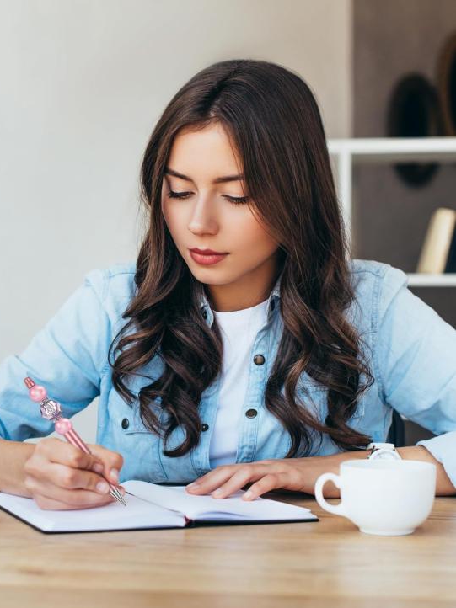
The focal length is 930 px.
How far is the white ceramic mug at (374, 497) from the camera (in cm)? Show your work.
Endpoints: (314, 495), (435, 495)
Actual size ≈ 12.8 cm
Size in pixels = 435 - 314 = 121 px
Distance from the camera = focal length * actual size / size in pixels = 930 * 12.8 / 121 = 98.4 cm
